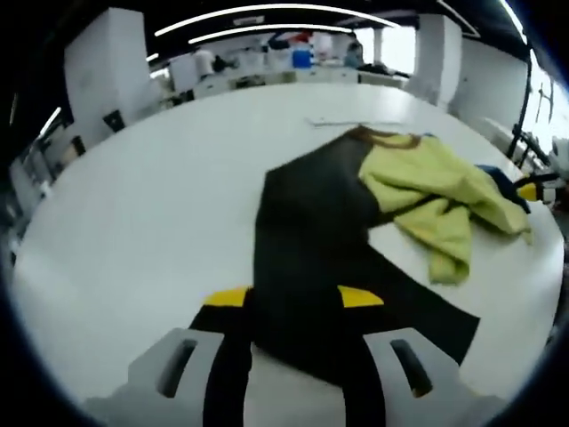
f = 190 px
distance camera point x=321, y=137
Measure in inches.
Maybe 11.5 in.
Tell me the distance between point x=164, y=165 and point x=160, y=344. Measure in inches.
My estimate is 12.1 in.
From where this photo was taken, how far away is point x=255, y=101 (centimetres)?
It's roughly 50.9 cm from the lens.
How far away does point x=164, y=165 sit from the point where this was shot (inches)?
Its depth is about 10.6 in.
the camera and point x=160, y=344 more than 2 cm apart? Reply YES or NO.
YES
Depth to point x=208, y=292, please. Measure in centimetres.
Roughly 12.3 cm from the viewpoint.
